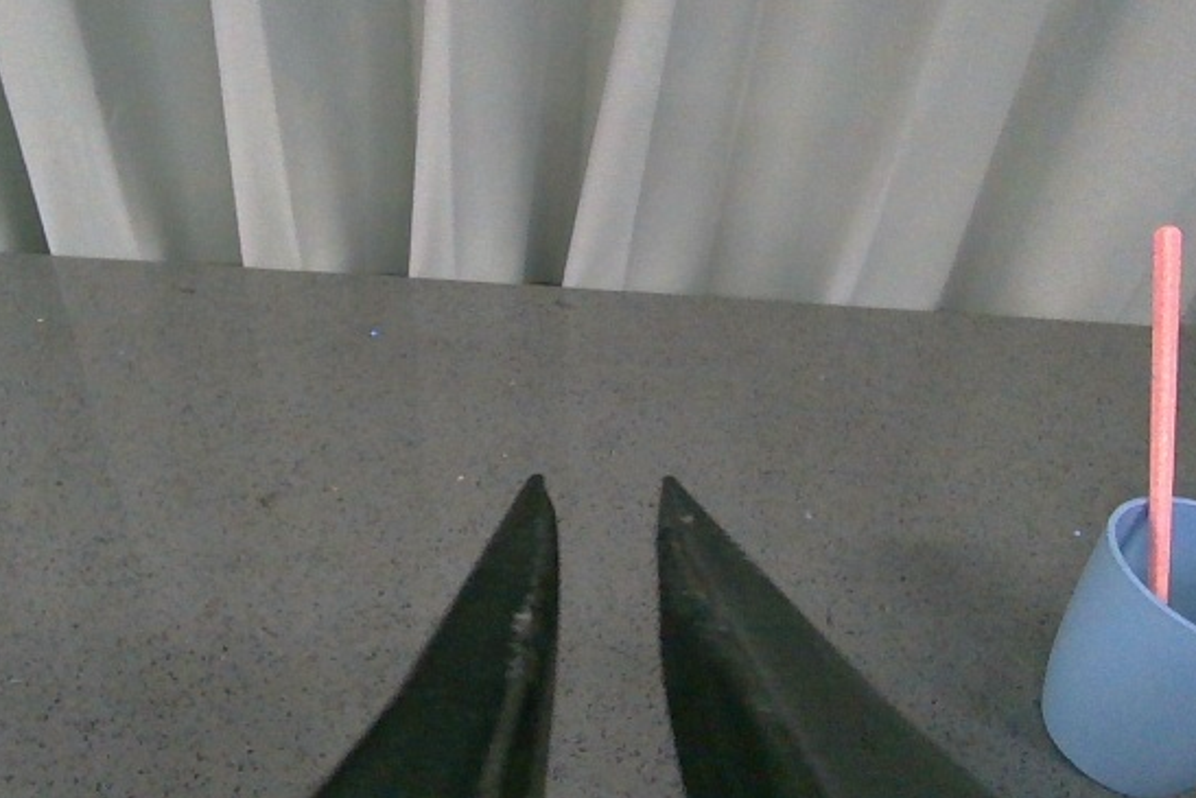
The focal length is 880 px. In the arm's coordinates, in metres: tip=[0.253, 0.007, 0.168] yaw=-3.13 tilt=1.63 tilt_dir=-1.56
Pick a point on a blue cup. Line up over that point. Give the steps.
Blue cup: pixel (1127, 694)
Where the gripper would land: below the image
Gap right in the image ≈ 0.228 m
Gap up in the image ≈ 0.142 m
Image right, in the arm's axes = (cos(yaw), sin(yaw)) = (cos(-3.13), sin(-3.13)) = (-1.000, -0.012)
Image up, in the arm's axes = (-sin(yaw), cos(yaw)) = (0.012, -1.000)
Move = gap right · image right + gap up · image up = 0.228 · (-1.000, -0.012) + 0.142 · (0.012, -1.000) = (-0.226, -0.145) m
Goal = tip + move = (0.253, 0.007) + (-0.226, -0.145) = (0.027, -0.138) m
Distance to move = √((-0.226)² + (-0.145)²) = 0.269 m
Lined up before the move (within 0.02 m)? 0.269 ≥ 0.02, so no
